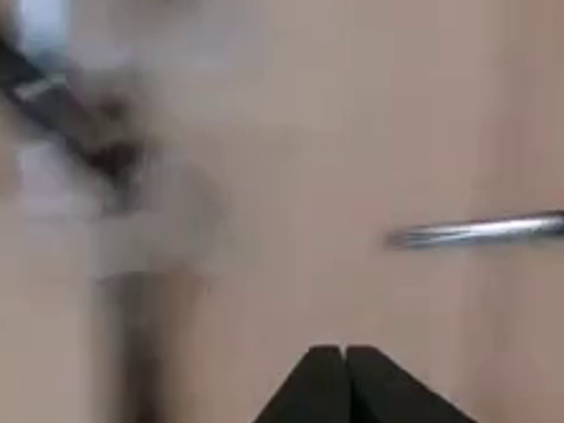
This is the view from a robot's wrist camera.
[INFO] sensor-to-surface at (443,249) distance (cm): 20.9
[INFO] the surface at (471,378) depth (from camera) (cm): 20.3
[INFO] 3D dist the surface at (223,173) to the surface at (471,378) (cm): 8.2
[INFO] viewer distance to the surface at (223,173) (cm): 21.6
